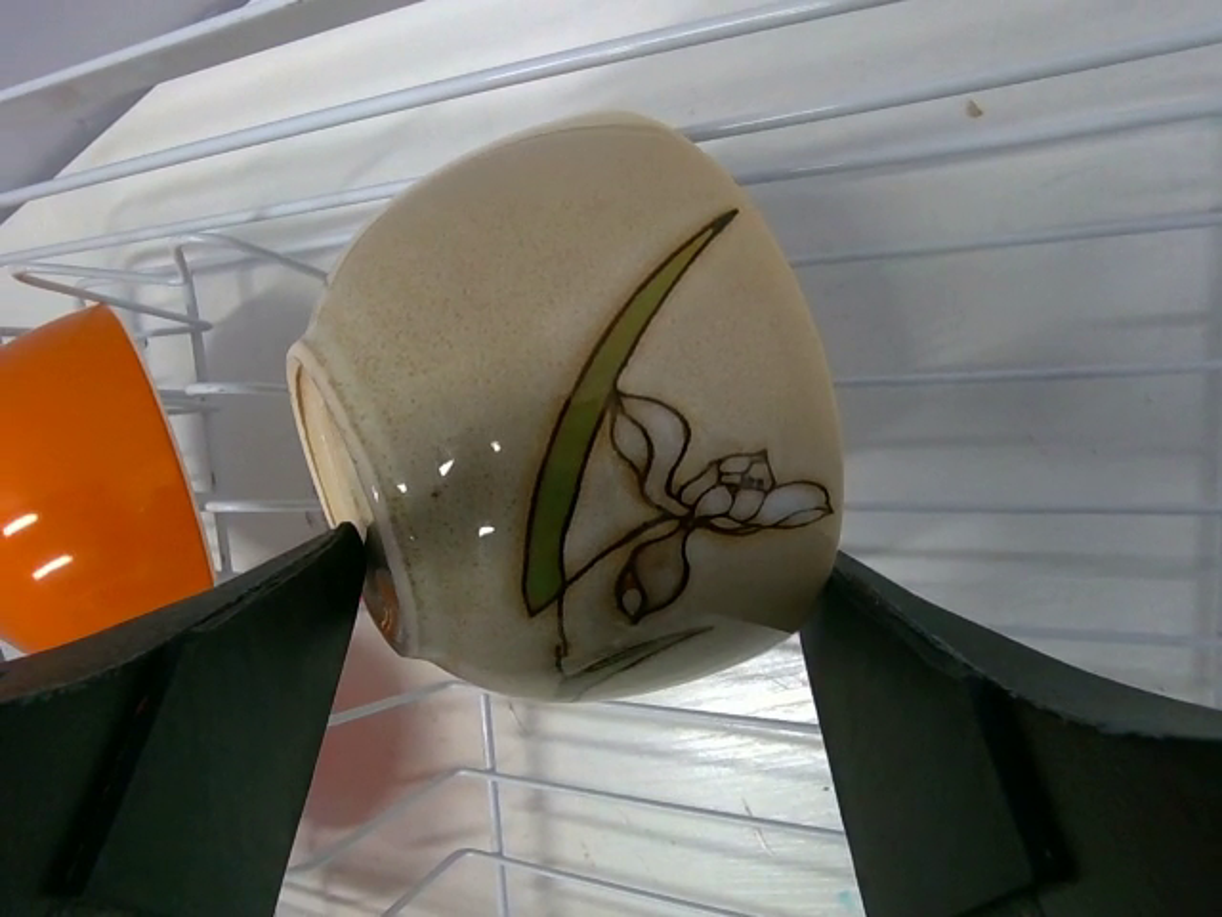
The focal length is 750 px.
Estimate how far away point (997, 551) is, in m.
0.191
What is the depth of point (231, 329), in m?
0.285
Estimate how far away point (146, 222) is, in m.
0.296
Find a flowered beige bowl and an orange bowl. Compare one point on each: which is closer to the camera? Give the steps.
Flowered beige bowl: at (562, 386), depth: about 10.4 cm
Orange bowl: at (104, 545), depth: about 19.1 cm
Compare the depths: 10.4 < 19.1
Closer to the camera: flowered beige bowl
